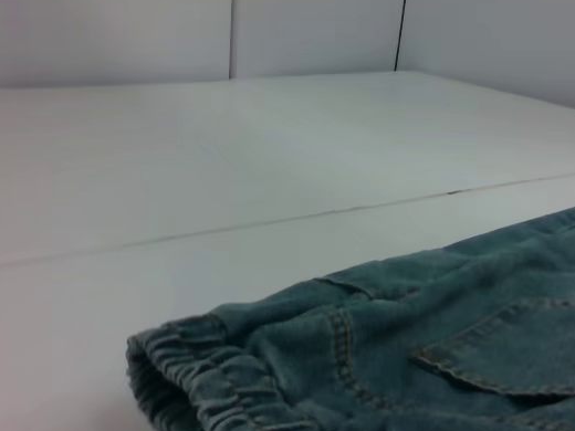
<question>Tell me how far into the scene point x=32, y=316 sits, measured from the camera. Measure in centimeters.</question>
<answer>Maybe 36.0 cm.</answer>
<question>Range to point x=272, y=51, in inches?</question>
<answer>Close to 44.0 in.</answer>
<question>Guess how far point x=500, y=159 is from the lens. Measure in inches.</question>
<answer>The depth is 29.0 in.</answer>
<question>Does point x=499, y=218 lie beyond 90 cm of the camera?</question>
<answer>no</answer>
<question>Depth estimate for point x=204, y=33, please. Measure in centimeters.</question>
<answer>I'd say 103.6 cm.</answer>
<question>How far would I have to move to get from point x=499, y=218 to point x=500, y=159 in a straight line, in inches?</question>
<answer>Around 7.5 in.</answer>
